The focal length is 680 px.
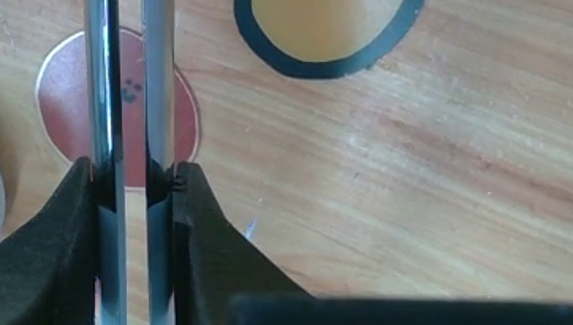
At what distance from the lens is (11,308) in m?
0.069

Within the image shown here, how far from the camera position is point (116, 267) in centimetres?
12.2

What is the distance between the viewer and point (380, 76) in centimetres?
32.2

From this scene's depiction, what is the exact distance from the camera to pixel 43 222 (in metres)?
0.102

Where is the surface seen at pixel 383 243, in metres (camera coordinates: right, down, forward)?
(0.046, 0.038, 0.352)

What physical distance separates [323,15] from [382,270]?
13.1cm

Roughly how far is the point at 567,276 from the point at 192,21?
21.3cm

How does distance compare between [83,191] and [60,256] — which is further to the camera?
[83,191]

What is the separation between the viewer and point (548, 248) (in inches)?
13.63

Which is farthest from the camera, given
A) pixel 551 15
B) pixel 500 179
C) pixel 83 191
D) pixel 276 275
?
pixel 500 179

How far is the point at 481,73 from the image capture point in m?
0.318

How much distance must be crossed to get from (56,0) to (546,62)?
22.7cm

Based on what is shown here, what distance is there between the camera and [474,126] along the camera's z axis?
1.074 feet

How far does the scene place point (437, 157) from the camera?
334 millimetres

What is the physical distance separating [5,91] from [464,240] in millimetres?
240

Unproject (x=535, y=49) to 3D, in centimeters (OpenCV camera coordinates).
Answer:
(10.6, -5.0, 31.3)

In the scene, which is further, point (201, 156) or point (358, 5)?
point (201, 156)

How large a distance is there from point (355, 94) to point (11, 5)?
175mm

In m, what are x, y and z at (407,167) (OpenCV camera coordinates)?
(0.055, 0.001, 0.337)

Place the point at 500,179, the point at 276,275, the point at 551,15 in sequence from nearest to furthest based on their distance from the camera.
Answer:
the point at 276,275 → the point at 551,15 → the point at 500,179

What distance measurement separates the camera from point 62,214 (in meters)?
0.105

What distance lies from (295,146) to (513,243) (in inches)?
4.36

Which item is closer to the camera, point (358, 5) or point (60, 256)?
point (60, 256)
